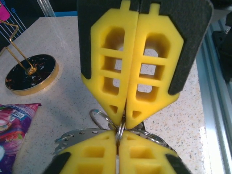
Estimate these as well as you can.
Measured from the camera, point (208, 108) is 29 centimetres away.
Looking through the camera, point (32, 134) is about 31 centimetres away.
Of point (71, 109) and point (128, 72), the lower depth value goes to point (128, 72).
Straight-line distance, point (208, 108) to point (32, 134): 39 centimetres.
